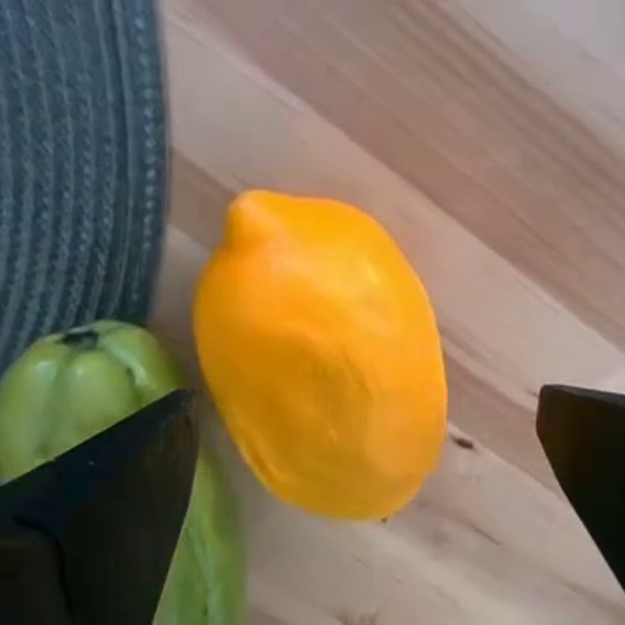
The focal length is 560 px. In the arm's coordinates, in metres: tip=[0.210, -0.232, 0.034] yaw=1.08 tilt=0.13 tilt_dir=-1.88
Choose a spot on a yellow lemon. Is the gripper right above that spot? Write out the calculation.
Yellow lemon: at (318, 355)
Where the gripper would land: (371, 405)
Error right in the picture ≈ -0.010 m
Error up in the picture ≈ 0.010 m
Picture right, in the arm's axes = (cos(yaw), sin(yaw)) = (cos(1.08), sin(1.08)) = (0.471, 0.882)
Picture up, in the arm's axes = (-sin(yaw), cos(yaw)) = (-0.882, 0.471)
Move = error right × picture right + error up × picture up = -0.010 × (0.471, 0.882) + 0.010 × (-0.882, 0.471) = (-0.014, -0.004) m
Goal = tip + move = (0.210, -0.232) + (-0.014, -0.004) = (0.196, -0.236) m
Length of the move = √((-0.014)² + (-0.004)²) = 0.015 m
Lined up (within 0.02 m)? 0.015 < 0.02, so yes
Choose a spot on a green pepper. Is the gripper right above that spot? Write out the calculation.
Green pepper: at (75, 391)
Where the gripper would land: (371, 405)
Error right in the picture ≈ -0.060 m
Error up in the picture ≈ 0.001 m
Picture right, in the arm's axes = (cos(yaw), sin(yaw)) = (cos(1.08), sin(1.08)) = (0.471, 0.882)
Picture up, in the arm's axes = (-sin(yaw), cos(yaw)) = (-0.882, 0.471)
Move = error right × picture right + error up × picture up = -0.060 × (0.471, 0.882) + 0.001 × (-0.882, 0.471) = (-0.029, -0.052) m
Goal = tip + move = (0.210, -0.232) + (-0.029, -0.052) = (0.181, -0.284) m
Length of the move = √((-0.029)² + (-0.052)²) = 0.060 m
Lined up (within 0.02 m)? 0.060 ≥ 0.02, so no
